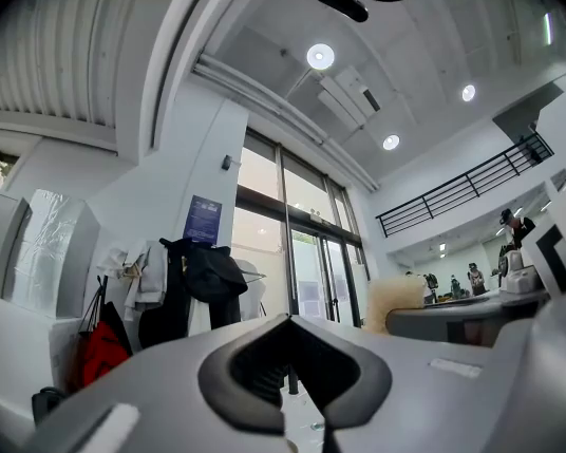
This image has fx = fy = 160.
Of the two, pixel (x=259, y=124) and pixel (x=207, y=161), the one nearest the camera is pixel (x=207, y=161).
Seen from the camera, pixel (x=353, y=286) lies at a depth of 3.1 m.
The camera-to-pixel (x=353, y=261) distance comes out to 3.6 m.
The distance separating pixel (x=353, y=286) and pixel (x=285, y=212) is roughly 2.1 m.
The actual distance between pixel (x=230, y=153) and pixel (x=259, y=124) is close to 1.7 m.
